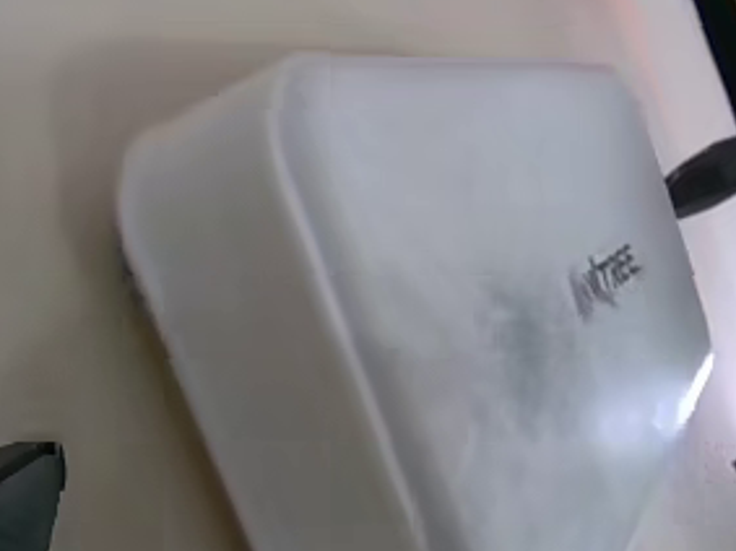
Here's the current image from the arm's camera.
closest to cam between the spot at pixel (81,48) and the spot at pixel (42,547)?
The spot at pixel (42,547)
please estimate depth for the spot at pixel (583,172)
I need it in millimeters. A rough figure will do.
189 mm
Depth estimate for the spot at pixel (336,357), please. I need it in millimeters. A rough figure will do.
103 mm
